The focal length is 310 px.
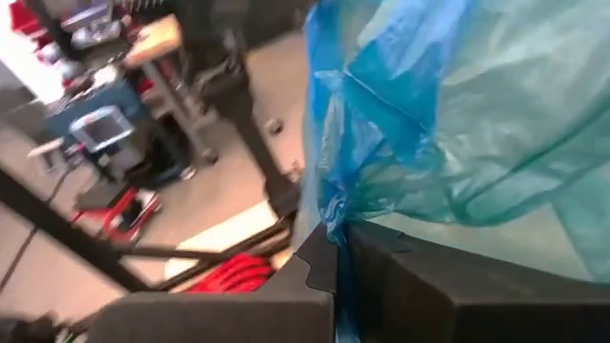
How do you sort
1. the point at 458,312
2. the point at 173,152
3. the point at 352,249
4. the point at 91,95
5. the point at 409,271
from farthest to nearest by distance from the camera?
the point at 173,152 > the point at 91,95 > the point at 352,249 > the point at 409,271 > the point at 458,312

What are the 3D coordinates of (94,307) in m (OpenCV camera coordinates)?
(-1.247, 0.792, 1.803)

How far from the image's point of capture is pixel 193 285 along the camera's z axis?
2.331 ft

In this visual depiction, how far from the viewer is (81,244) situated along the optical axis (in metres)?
0.544

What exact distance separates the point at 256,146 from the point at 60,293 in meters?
2.227

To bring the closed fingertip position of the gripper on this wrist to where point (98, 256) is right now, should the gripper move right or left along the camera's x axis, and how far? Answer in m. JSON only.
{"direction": "left", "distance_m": 0.396}

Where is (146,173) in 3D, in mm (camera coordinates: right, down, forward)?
(-1317, 5, 2534)

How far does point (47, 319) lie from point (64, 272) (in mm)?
1885

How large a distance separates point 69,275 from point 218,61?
7.758 feet

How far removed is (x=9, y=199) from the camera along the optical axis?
46.5cm

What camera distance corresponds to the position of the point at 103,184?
7.389ft

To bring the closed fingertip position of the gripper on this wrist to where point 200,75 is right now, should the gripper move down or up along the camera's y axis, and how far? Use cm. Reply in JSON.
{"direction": "up", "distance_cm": 17.0}

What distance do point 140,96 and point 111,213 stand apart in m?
0.830

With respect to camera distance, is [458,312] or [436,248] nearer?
[458,312]

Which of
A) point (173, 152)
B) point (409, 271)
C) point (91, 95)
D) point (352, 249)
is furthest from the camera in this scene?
point (173, 152)

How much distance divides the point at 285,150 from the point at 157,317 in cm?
228.6

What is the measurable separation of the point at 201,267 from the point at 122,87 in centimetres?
178.1

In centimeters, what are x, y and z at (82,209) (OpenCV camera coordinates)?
(-154.8, 24.9, 211.6)

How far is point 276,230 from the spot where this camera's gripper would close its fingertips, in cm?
65.1

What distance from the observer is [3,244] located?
2.661 meters

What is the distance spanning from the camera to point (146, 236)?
209.0 centimetres

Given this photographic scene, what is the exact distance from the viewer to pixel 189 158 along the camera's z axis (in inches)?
104.96

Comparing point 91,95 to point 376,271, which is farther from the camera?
point 91,95

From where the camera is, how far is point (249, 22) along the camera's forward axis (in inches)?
6.42

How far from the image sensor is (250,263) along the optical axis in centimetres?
64.3

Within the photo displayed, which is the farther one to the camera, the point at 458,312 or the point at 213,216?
the point at 213,216

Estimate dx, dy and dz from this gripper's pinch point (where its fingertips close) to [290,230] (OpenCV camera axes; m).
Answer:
(-0.046, 0.112, 0.599)
